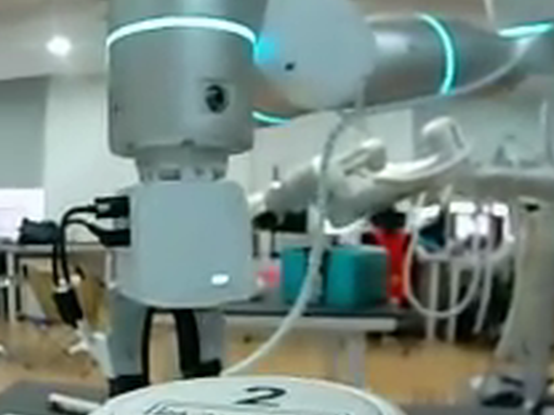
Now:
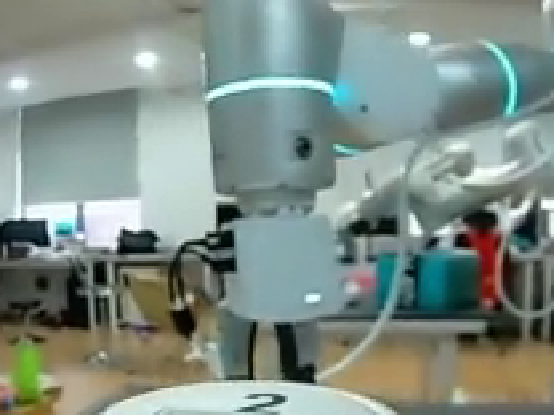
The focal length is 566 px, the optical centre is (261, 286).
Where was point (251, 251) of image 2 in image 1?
[148, 221]
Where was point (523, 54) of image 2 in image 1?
[463, 31]
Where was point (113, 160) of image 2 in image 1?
[19, 149]
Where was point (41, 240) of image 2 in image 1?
out of view
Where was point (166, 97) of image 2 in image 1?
[76, 84]
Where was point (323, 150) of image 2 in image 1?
[239, 106]
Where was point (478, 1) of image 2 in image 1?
[399, 2]
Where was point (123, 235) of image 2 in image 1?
[25, 225]
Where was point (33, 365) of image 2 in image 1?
out of view
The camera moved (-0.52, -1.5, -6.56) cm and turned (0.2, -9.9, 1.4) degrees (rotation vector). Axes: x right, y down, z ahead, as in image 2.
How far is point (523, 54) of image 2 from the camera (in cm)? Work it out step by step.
In image 1: (463, 31)
Lens distortion: too large to triangulate
Depth by eye ≈ 55.8 cm
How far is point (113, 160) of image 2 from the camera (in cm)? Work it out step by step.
In image 1: (19, 149)
Lens distortion: too large to triangulate
Depth by eye ≈ 537.0 cm
